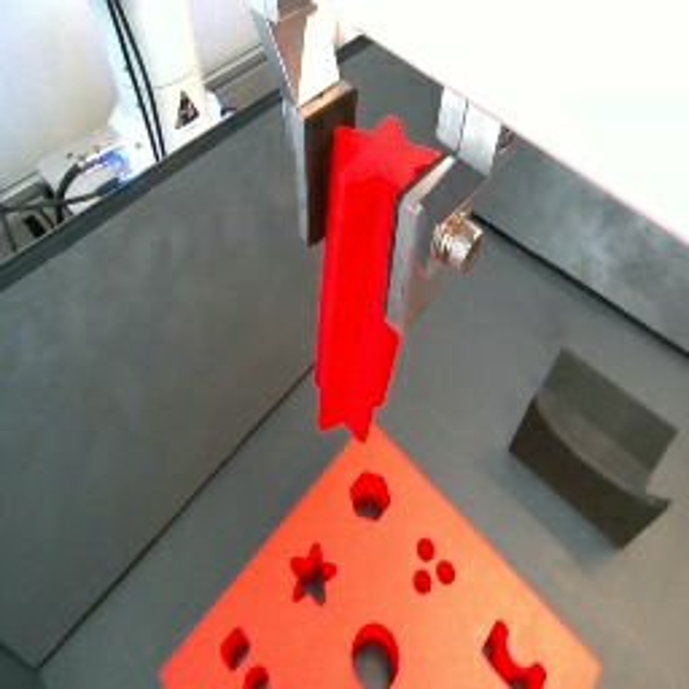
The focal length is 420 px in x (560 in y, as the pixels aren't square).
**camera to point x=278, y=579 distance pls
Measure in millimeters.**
338 millimeters, roughly.

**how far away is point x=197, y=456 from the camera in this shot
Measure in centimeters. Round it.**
It's about 42 centimeters away.

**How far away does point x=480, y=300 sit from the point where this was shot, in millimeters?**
The depth is 550 millimeters.

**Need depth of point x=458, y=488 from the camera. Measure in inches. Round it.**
17 inches.

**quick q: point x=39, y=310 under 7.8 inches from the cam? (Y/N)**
N

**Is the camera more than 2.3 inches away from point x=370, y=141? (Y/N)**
Y

